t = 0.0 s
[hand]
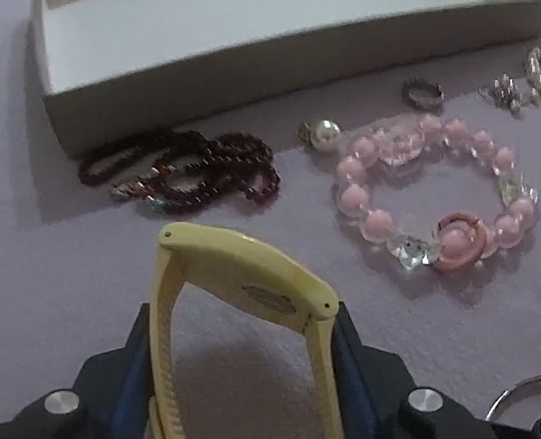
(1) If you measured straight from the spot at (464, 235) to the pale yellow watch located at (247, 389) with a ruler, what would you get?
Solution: Straight line: 3.5 inches.
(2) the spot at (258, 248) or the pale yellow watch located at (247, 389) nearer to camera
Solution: It's the spot at (258, 248).
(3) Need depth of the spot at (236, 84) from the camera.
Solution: Roughly 7.6 inches from the viewpoint.
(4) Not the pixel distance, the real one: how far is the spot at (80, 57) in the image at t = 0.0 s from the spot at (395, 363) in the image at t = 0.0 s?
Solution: Around 9.3 inches, point to point.
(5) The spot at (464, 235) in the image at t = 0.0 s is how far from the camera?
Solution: Around 5.9 inches.
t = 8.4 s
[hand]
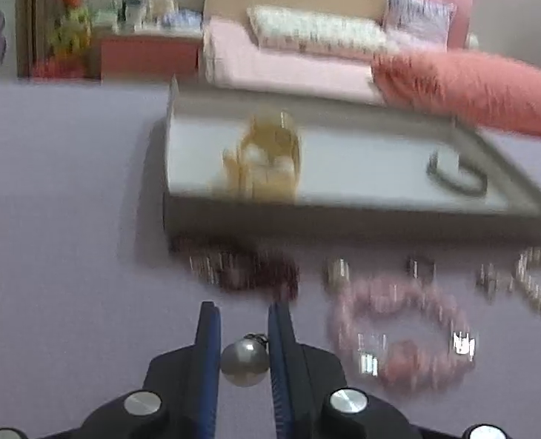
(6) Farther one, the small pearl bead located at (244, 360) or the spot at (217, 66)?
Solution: That would be the spot at (217, 66).
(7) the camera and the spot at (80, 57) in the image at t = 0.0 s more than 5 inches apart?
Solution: Yes
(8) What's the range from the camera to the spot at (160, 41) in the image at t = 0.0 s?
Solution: Somewhere near 9.7 inches.
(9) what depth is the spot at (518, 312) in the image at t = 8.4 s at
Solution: The depth is 10.8 inches.
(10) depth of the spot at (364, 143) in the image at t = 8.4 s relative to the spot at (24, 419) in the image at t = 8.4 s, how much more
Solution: Depth difference is 11.4 inches.
